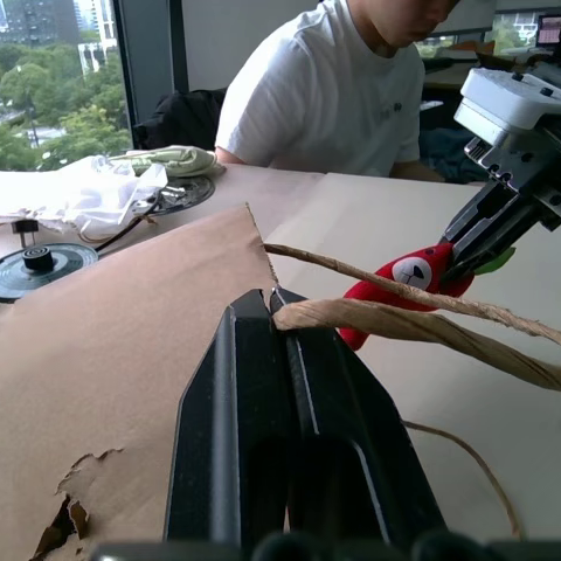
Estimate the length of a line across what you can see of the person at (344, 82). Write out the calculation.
True span ≈ 37.0 cm
Opposite edges: (237, 74), (422, 89)
Span in pixels = sqrt((422 - 237)^2 + (89 - 74)^2) = 186 px
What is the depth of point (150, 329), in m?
0.146
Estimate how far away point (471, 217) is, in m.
0.256
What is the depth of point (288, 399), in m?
0.062
